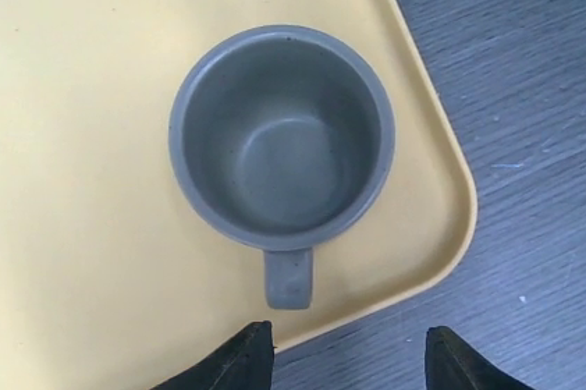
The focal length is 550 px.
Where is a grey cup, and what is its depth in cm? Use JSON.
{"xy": [281, 128], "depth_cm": 20.4}
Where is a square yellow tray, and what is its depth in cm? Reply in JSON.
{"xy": [77, 284], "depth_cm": 20.8}
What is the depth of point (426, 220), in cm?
21.3
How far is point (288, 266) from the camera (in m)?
0.164
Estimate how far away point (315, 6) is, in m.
0.217
